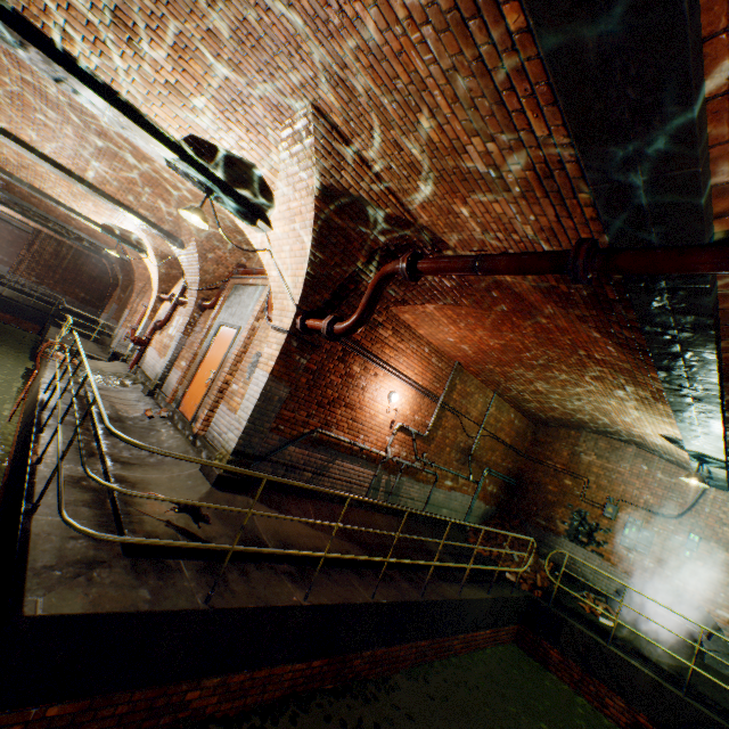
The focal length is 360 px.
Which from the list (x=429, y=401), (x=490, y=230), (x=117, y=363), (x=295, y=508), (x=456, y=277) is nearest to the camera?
(x=490, y=230)

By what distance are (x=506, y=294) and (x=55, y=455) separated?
22.4 ft

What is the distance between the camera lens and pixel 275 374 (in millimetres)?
5801

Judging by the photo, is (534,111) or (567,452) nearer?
(534,111)

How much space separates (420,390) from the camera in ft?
27.9

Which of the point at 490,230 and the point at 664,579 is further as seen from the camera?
the point at 664,579

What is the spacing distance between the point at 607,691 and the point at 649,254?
940 centimetres

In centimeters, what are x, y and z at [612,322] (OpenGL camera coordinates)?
(301, 50, -443)

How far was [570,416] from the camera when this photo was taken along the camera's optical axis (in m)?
10.6

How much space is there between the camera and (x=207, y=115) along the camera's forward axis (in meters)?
4.14

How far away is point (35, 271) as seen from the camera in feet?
73.0

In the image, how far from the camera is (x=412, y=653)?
610 centimetres

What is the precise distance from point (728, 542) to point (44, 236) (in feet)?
110

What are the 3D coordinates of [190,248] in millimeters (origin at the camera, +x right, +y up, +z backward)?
(-4386, 2919, -9203)

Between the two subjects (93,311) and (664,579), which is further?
(93,311)

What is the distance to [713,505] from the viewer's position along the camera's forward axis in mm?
9133

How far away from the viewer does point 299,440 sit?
21.2 ft

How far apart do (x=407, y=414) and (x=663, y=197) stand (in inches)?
255

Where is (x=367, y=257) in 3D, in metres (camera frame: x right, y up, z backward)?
(0.04, 1.56, -5.34)

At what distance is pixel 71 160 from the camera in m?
7.44

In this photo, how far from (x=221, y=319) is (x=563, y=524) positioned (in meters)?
11.4

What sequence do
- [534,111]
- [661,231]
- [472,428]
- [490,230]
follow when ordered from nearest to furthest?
[534,111] < [661,231] < [490,230] < [472,428]

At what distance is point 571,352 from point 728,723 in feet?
23.7
